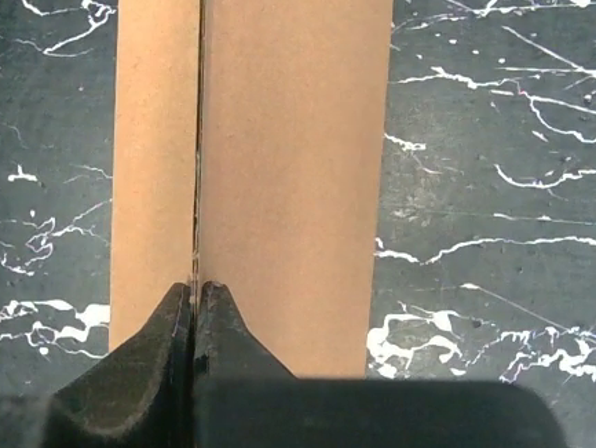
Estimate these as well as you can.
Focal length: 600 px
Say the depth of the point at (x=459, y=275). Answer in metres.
About 0.274 m.
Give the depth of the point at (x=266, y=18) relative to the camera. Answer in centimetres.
The camera is 16.6 cm from the point at (x=266, y=18).
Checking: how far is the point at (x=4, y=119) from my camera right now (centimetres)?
Close to 28.8 cm.
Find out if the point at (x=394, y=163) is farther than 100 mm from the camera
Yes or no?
yes
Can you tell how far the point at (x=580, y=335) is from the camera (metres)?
Maybe 0.272 m.
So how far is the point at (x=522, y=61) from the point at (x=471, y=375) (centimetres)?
Estimated: 13.8 cm.
